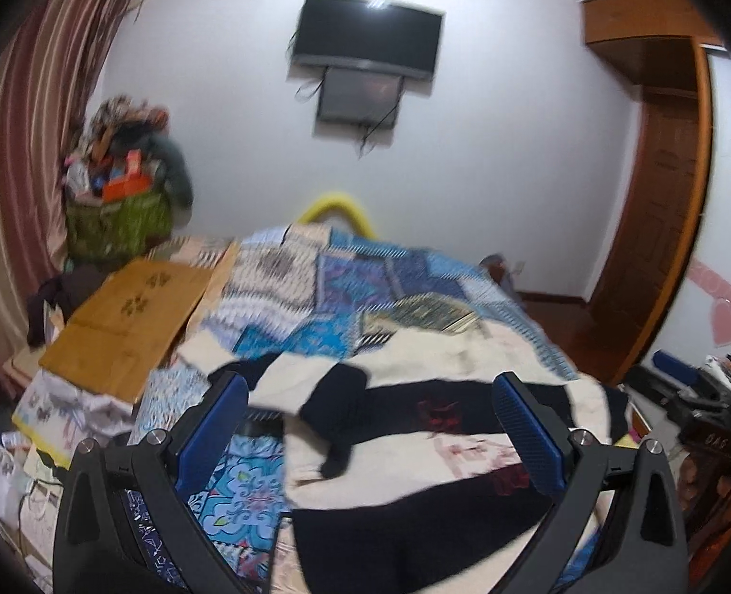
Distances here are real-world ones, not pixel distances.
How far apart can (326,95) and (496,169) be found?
1.039 meters

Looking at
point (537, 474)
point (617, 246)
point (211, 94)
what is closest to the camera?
point (537, 474)

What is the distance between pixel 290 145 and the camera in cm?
134.4

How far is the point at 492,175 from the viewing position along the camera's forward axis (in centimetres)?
151.9

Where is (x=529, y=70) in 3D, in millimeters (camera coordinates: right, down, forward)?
(992, -1364, 1165)

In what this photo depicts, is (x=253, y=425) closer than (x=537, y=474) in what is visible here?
No

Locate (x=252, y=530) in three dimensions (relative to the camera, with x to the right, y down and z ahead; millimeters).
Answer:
(-104, 216, 191)

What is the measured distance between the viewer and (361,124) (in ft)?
4.199

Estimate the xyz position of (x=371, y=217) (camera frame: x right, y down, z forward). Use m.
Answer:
(0.034, -0.444, 1.596)

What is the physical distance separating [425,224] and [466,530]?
1618 mm

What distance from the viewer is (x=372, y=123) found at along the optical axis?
126.4 cm

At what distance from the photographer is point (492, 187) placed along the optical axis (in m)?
1.558

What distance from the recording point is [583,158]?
4.805 feet

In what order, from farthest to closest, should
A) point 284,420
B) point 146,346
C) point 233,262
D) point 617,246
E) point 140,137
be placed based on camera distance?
point 617,246
point 140,137
point 233,262
point 146,346
point 284,420

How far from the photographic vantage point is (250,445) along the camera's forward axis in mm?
310

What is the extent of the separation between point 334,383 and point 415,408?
104 mm

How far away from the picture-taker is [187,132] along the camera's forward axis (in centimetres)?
120.5

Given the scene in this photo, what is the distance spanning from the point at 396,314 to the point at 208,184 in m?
1.387

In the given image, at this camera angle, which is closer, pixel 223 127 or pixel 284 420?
pixel 284 420

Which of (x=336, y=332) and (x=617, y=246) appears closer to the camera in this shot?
(x=336, y=332)

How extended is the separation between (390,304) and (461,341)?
0.760ft

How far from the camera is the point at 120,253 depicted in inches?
41.01

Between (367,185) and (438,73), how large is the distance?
2.503 ft
